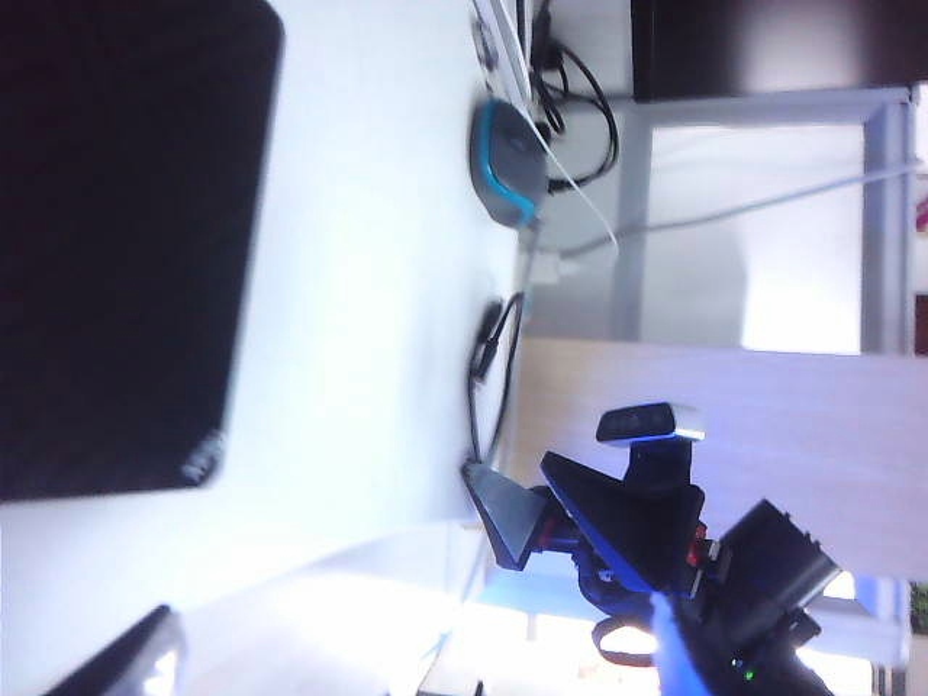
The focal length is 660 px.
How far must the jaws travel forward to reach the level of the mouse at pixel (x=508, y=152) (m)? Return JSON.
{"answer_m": 0.361}
